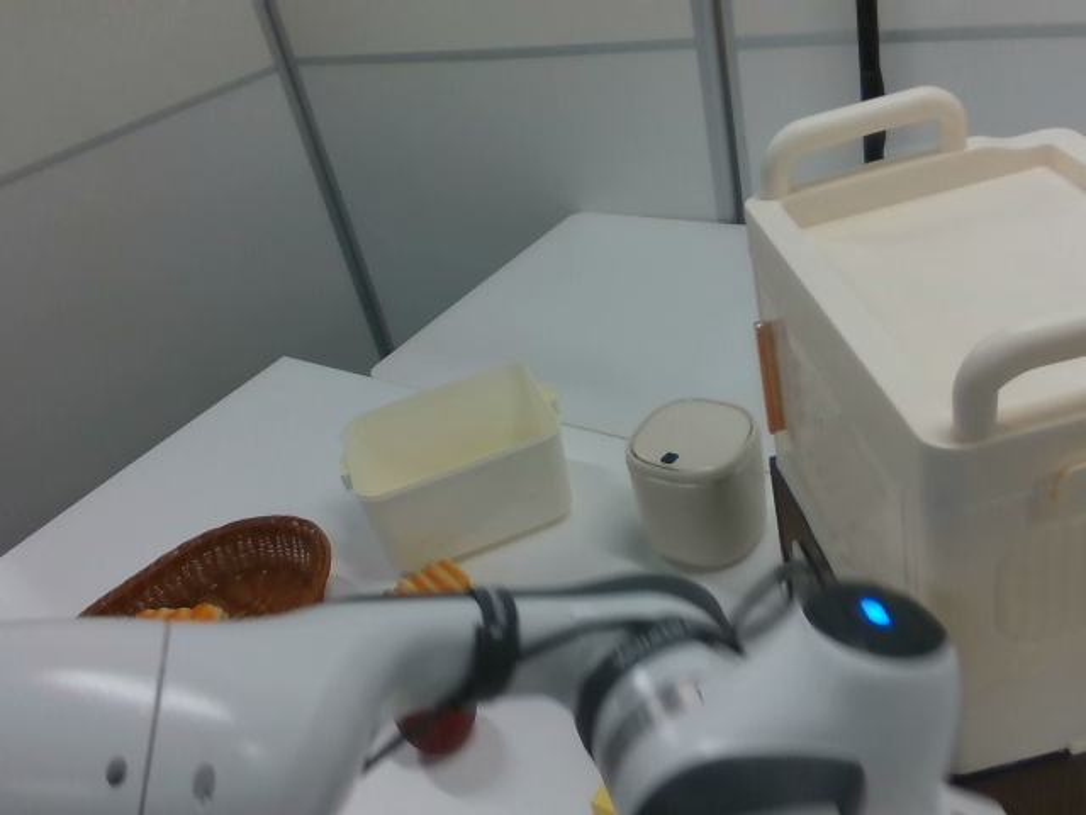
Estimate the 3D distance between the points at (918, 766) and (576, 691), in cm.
17.6
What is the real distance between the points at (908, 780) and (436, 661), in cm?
23.4
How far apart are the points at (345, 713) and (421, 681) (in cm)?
9.6
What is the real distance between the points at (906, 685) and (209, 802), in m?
0.302
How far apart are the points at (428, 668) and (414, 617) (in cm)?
2.9
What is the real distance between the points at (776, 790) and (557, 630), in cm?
14.3
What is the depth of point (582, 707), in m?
0.551
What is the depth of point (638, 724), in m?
0.498
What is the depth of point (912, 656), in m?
0.470
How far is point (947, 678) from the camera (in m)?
0.478
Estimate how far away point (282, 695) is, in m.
0.412
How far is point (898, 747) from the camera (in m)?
0.478
